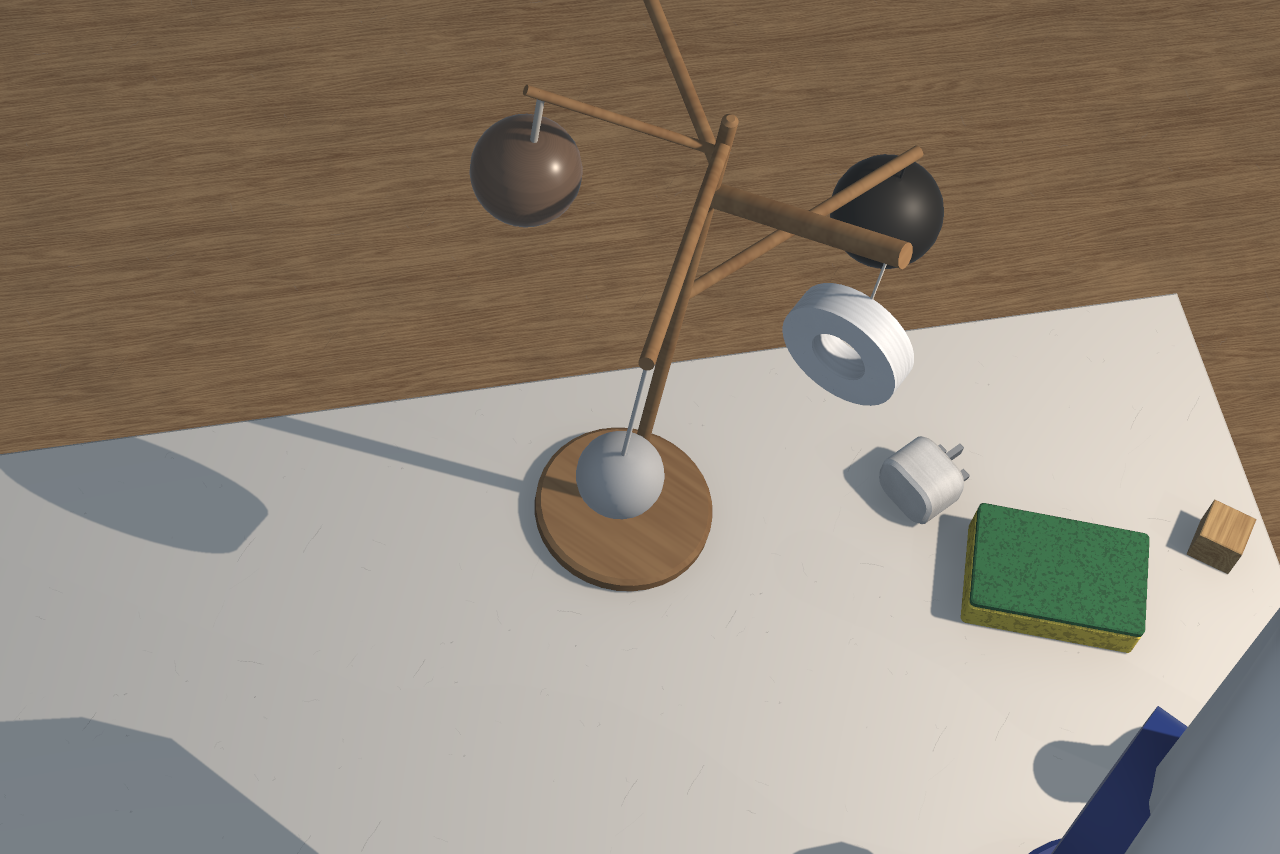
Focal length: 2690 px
Quick check: how far is the plug at (923, 479) from the ball at (525, 171) (meters)? Roughly is fine.
Answer:
0.5
In this picture, how far from the camera is the point at (1246, 518) (meters)? Roughly is fine.
Answer:
1.7
how far the point at (914, 316) from the sponge at (1055, 578)
(Unit: meters) Roughly is fine.
Answer:
1.2
What's the 3D distance the point at (1130, 58) to the point at (586, 566) (meters)? Roughly is fine.
Answer:
1.6
In this picture, how far from the camera is the ball at (525, 171) (meters)? Roughly is fine.
Answer:
1.3
How much is the distance from the point at (1246, 518) to the point at (629, 463) (meters)? Roughly is fine.
Answer:
0.6
Which is further into the scene, the point at (1130, 58) or the point at (775, 726)?
Answer:
point at (1130, 58)
